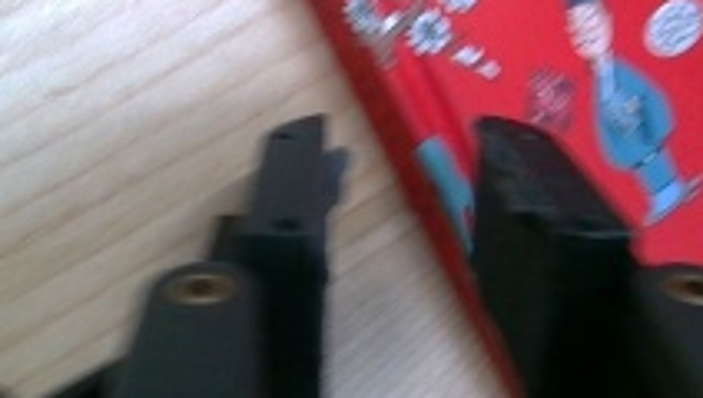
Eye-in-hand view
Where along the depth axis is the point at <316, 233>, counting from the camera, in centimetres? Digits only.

7.2

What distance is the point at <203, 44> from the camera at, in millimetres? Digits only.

110

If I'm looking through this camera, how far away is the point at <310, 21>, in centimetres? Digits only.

11.8

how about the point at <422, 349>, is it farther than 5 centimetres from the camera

Yes

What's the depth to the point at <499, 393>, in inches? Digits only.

5.1

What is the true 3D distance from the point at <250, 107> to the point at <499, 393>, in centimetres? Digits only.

6.6

